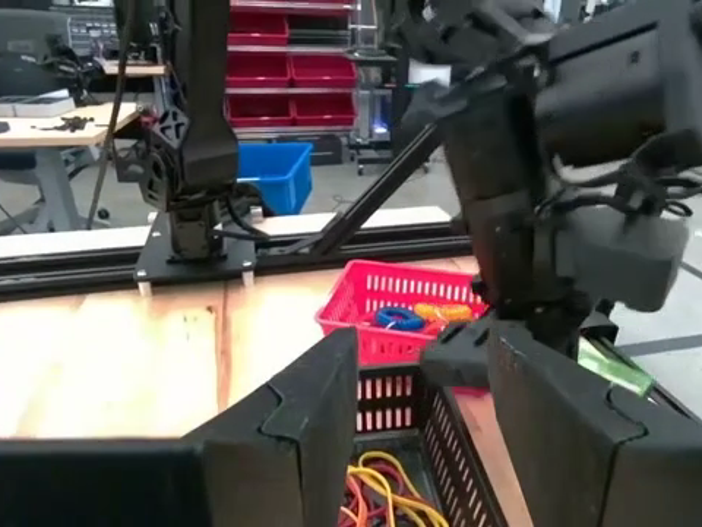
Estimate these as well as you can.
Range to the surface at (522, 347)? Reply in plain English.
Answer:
Seen from the camera, the surface at (522, 347) lies at a depth of 0.088 m.
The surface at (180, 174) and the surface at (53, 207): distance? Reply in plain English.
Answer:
The segment joining the surface at (180, 174) and the surface at (53, 207) has a length of 1.780 m.
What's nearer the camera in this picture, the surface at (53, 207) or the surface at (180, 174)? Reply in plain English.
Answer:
Of the two, the surface at (53, 207) and the surface at (180, 174), the one nearest the camera is the surface at (180, 174).
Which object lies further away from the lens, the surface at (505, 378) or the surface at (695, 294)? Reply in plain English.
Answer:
Of the pair the surface at (505, 378) and the surface at (695, 294), the one farther out is the surface at (695, 294).
